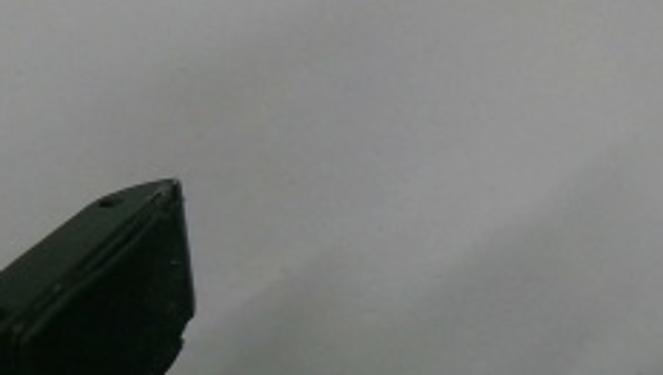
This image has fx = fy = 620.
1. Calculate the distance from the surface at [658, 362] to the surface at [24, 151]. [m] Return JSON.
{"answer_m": 0.143}
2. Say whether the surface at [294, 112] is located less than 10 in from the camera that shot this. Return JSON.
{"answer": true}
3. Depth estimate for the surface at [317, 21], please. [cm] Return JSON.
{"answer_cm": 15.8}
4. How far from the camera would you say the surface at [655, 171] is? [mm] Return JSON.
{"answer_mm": 132}
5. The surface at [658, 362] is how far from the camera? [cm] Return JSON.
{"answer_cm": 11.5}
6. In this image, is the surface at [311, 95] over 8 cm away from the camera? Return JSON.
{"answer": true}
